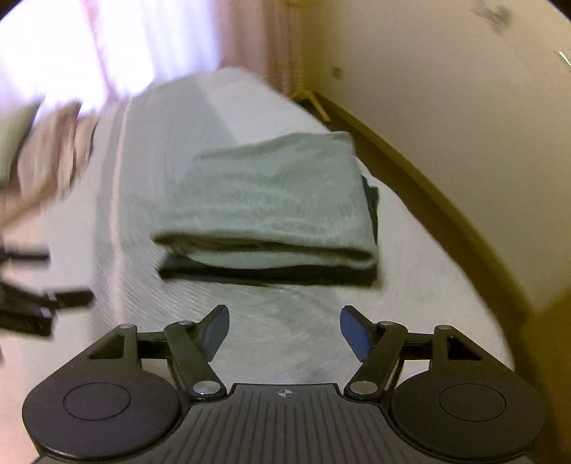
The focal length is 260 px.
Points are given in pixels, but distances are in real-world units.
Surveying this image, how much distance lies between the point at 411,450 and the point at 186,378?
0.06 meters

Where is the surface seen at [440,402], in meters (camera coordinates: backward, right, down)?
(-0.046, 0.037, 0.036)

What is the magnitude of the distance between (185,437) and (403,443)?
43mm

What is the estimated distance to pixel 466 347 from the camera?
6.8 cm

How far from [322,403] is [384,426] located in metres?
0.01

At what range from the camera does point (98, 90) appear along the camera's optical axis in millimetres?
1170

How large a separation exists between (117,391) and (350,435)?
54mm

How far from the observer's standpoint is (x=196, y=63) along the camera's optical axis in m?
1.33

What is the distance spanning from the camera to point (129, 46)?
104.5 centimetres

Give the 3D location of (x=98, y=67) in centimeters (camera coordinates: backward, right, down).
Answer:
(-105.5, -110.8, -109.6)

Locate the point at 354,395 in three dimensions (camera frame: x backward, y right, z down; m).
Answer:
(-0.055, 0.018, 0.035)

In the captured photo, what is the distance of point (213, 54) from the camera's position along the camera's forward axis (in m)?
1.32

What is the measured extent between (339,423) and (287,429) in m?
0.01

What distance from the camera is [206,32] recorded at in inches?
46.50

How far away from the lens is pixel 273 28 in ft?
4.21

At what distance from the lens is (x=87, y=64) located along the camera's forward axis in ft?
3.26

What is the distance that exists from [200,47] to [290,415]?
1.81 metres

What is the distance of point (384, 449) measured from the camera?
0.04 meters
